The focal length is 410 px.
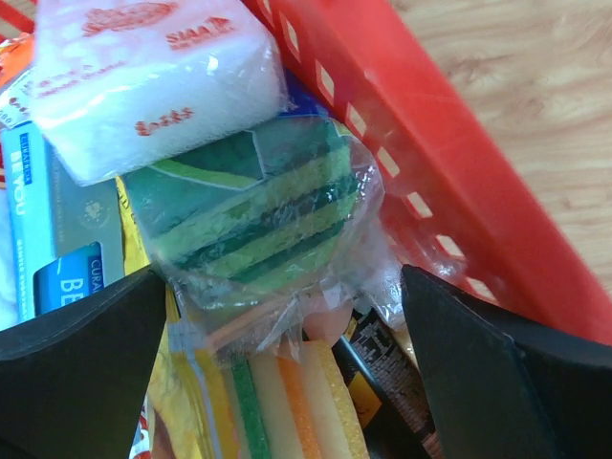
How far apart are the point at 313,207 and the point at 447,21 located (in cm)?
25.5

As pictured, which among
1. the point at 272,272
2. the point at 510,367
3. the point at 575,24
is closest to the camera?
the point at 510,367

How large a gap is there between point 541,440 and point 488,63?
0.305m

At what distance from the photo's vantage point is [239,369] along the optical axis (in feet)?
0.609

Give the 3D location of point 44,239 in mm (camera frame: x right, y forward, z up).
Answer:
(-114, 174, -4)

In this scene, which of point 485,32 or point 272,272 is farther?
point 485,32

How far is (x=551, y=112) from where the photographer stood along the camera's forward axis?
31.0 centimetres

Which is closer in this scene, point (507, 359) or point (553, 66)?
point (507, 359)

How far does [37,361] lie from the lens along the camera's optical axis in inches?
2.87

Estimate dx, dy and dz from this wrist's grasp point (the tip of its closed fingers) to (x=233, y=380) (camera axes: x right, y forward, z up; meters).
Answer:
(-0.021, 0.033, -0.050)

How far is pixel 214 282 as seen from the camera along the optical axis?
133 millimetres

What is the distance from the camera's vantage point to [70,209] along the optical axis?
180 millimetres

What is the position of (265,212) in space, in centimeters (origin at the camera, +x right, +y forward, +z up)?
(-1.4, 13.5, 0.6)

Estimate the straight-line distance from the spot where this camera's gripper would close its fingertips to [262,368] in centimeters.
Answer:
6.6

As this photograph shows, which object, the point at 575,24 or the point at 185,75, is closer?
the point at 185,75

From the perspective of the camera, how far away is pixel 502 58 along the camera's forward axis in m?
0.312

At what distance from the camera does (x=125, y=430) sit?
0.112 metres

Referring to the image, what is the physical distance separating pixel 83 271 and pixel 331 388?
5.10 inches

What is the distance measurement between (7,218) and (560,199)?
0.352m

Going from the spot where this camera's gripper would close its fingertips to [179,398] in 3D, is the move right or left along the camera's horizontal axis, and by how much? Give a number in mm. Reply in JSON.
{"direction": "left", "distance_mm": 40}

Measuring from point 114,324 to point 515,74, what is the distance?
12.83 inches

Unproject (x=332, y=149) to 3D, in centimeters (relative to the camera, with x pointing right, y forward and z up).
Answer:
(0.9, 13.9, 2.7)

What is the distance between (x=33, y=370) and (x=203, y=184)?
0.073 m

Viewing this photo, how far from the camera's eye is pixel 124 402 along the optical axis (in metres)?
0.111

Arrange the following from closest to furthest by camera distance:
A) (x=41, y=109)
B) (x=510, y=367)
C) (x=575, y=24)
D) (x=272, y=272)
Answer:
(x=510, y=367) < (x=41, y=109) < (x=272, y=272) < (x=575, y=24)

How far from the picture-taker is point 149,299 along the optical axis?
5.11 inches

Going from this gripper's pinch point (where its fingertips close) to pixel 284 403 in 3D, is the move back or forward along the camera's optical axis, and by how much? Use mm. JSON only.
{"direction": "forward", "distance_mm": 40}
